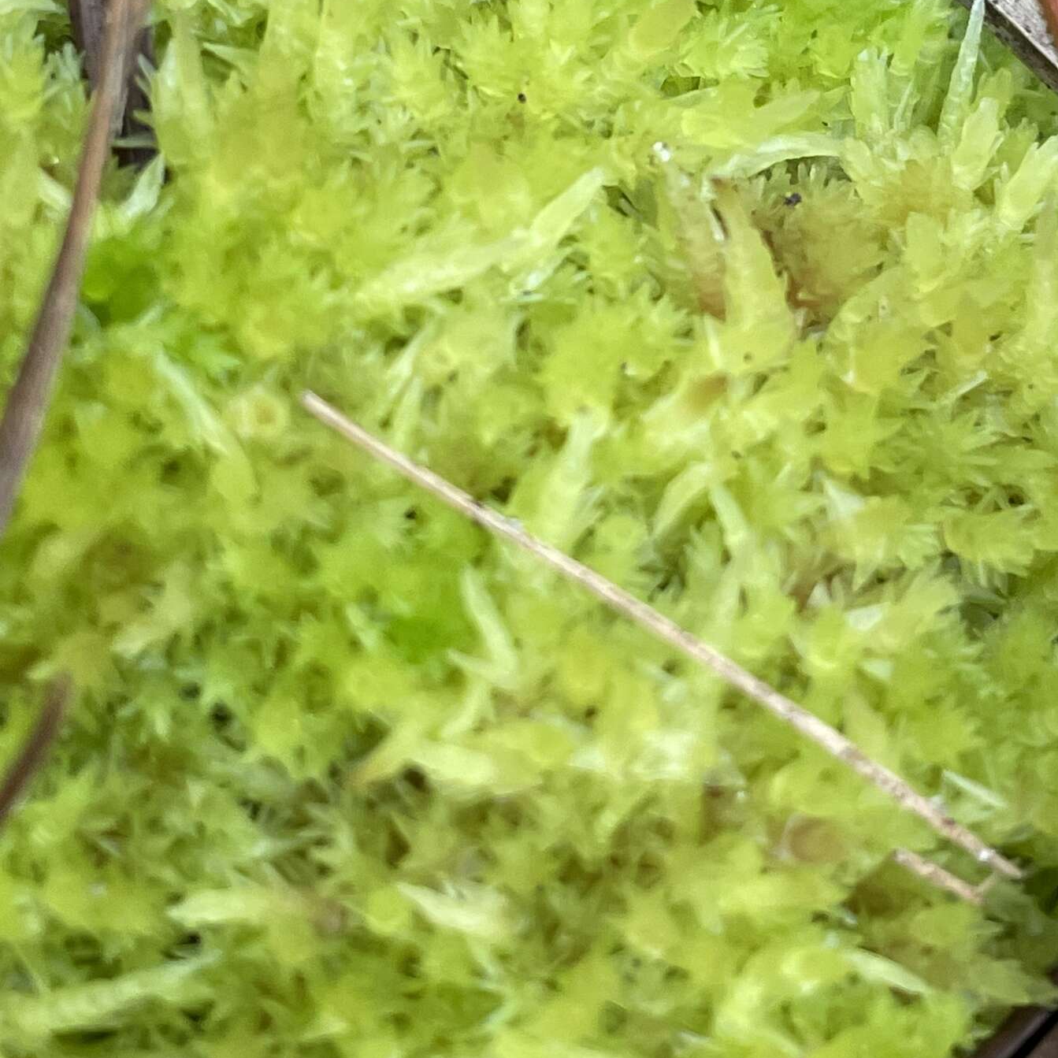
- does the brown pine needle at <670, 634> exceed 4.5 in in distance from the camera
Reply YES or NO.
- NO
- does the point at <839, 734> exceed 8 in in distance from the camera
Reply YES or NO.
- NO
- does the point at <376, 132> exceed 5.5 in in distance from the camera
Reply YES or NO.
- NO
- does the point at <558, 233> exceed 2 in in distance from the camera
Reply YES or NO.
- YES
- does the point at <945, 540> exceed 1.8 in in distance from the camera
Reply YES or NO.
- YES
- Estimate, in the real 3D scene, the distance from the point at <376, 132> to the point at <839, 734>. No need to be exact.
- The real-world distance between the point at <376, 132> and the point at <839, 734> is approximately 4 cm.
